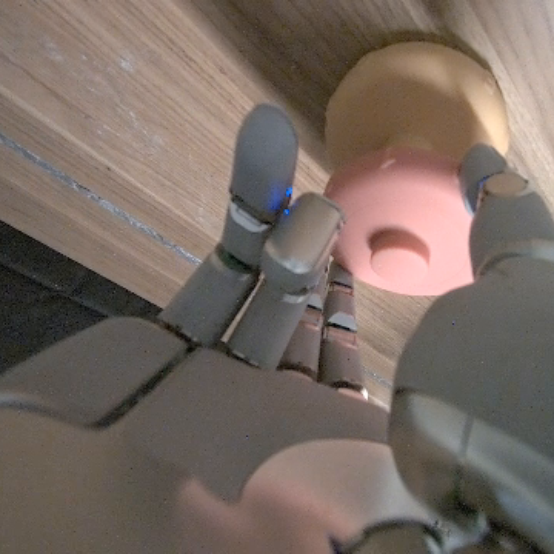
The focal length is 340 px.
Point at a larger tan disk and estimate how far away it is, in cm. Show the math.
Pixel: (413, 105)
Edges: (326, 107), (503, 98)
Size in pixels = sqrt((503 - 326)**2 + (107 - 98)**2) = 177 px
Actual size ~ 7.8 cm
Distance = focal length * actual size / size in pixels = 340 * 7.8 / 177 = 15.0 cm
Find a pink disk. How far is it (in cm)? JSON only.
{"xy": [403, 231], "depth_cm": 13.4}
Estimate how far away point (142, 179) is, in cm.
30.0
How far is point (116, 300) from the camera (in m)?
0.571
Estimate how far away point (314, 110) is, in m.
0.191
